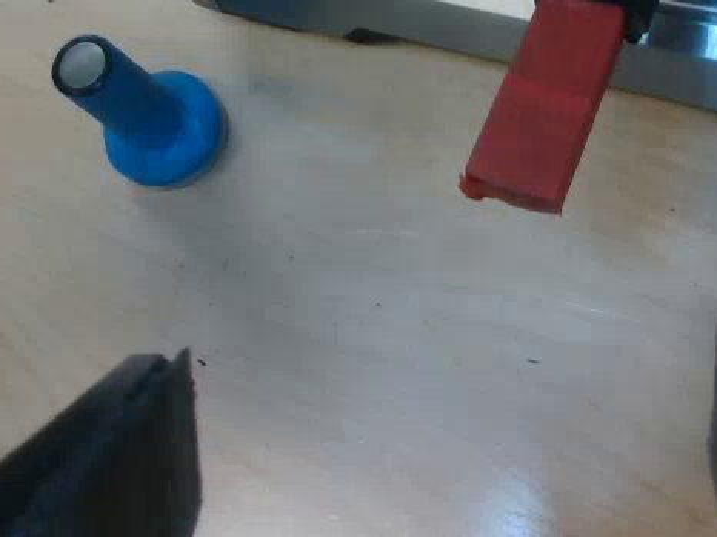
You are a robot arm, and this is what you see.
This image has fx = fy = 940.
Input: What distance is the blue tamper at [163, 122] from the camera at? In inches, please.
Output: The blue tamper at [163, 122] sits about 14.7 in away.
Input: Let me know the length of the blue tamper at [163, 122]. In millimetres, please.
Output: Estimated 72 mm.
